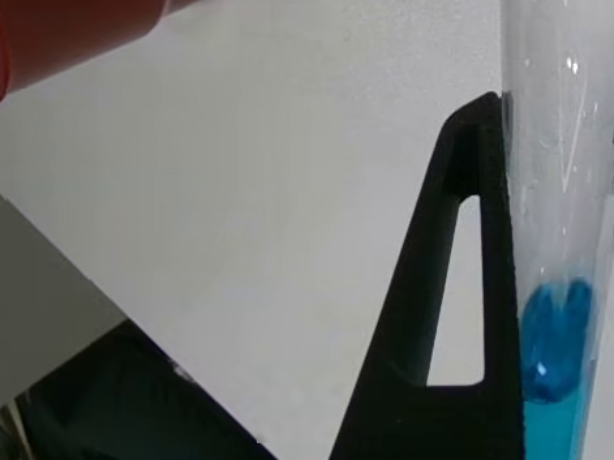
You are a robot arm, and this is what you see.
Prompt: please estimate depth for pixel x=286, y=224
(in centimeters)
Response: Its depth is about 40 centimeters.

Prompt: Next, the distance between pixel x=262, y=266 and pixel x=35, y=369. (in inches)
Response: I'd say 25 inches.

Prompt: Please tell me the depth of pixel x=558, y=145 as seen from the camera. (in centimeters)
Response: Somewhere near 11 centimeters.

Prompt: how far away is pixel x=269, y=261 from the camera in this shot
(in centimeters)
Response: I'd say 42 centimeters.

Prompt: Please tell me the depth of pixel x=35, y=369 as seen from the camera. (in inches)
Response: Maybe 40 inches.

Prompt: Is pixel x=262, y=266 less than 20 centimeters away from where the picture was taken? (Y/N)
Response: N

